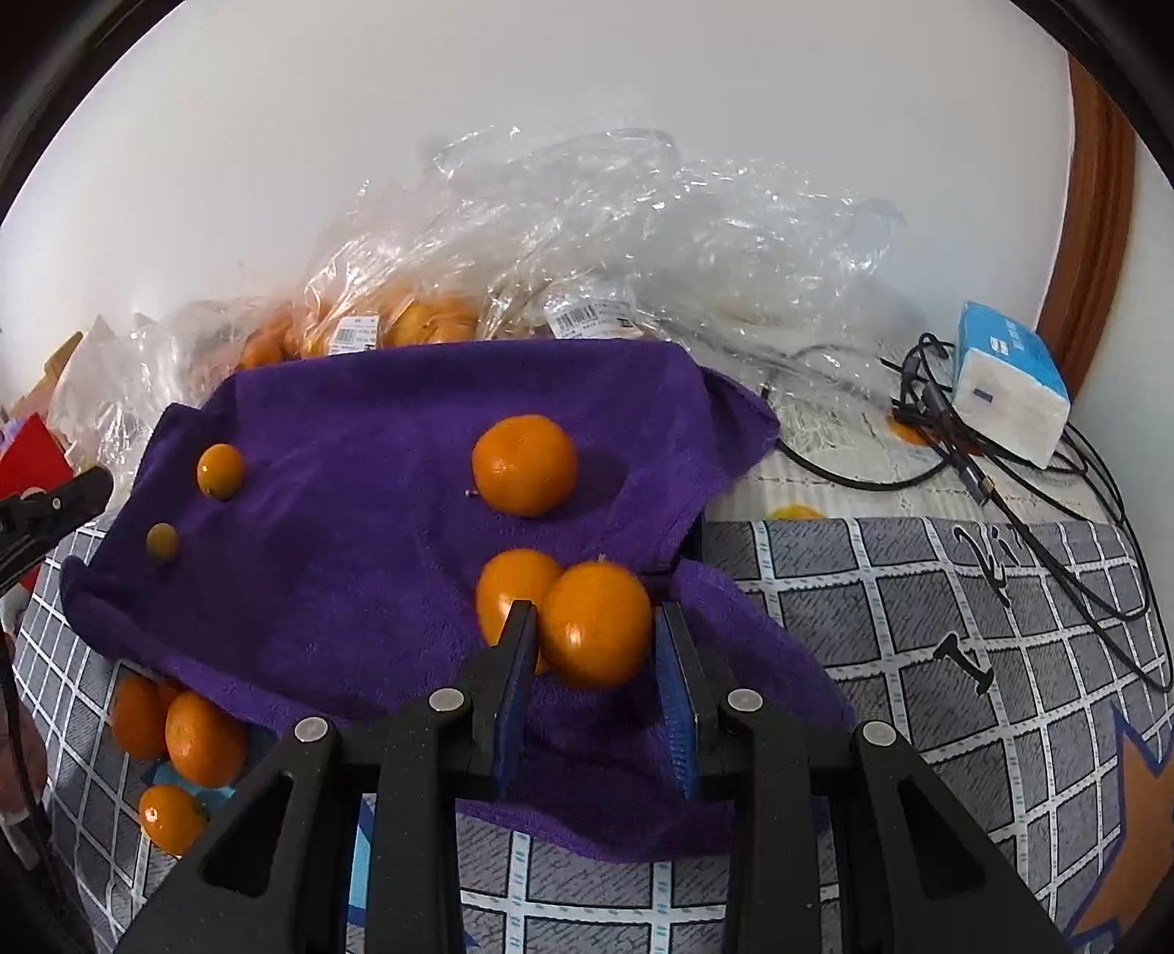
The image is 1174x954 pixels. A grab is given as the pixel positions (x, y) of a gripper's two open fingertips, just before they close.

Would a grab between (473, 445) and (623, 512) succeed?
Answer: Yes

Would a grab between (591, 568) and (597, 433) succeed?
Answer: No

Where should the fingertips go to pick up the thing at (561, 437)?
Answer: [[471, 528], [588, 462]]

